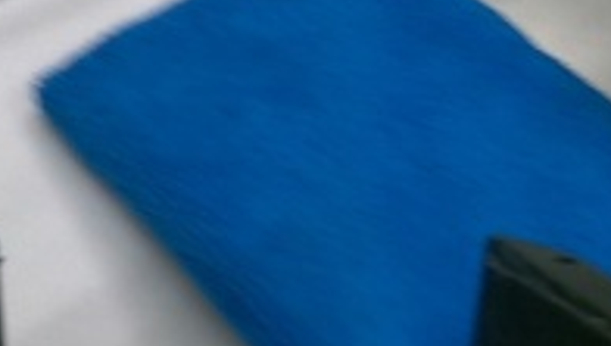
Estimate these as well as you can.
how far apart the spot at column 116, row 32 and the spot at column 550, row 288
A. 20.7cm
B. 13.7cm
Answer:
B. 13.7cm
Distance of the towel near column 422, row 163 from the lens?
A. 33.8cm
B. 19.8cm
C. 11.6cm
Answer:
B. 19.8cm
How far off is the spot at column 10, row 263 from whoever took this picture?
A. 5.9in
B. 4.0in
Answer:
A. 5.9in
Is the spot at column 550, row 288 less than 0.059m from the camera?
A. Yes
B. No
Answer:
B. No
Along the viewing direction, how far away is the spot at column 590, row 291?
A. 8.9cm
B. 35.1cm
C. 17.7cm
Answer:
A. 8.9cm
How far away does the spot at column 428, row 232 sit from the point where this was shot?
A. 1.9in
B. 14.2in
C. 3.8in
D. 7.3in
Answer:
D. 7.3in
